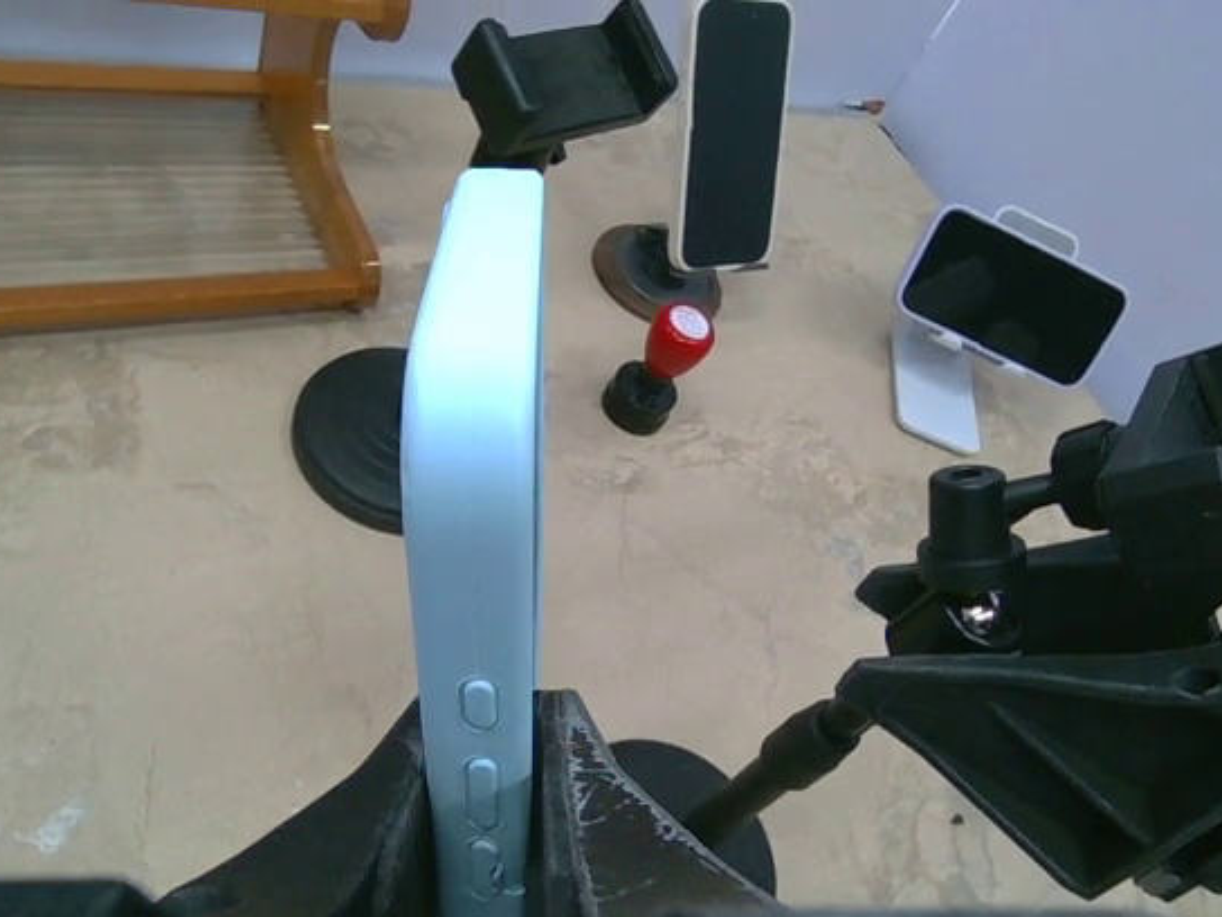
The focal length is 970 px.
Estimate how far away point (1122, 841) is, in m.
0.240
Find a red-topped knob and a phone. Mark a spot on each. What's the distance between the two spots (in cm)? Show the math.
Red-topped knob: at (679, 347), depth ≈ 51.8 cm
Phone: at (751, 88), depth ≈ 55.3 cm
Gap in the image plane ≈ 16.3 cm
Depth gap = 55.3 − 51.8 = 3.5 cm
Distance = √(gap in the image plane² + depth gap²) = √(16.3² + 3.5²) = 16.7 cm
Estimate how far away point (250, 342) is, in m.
0.503
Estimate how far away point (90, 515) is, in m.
0.421
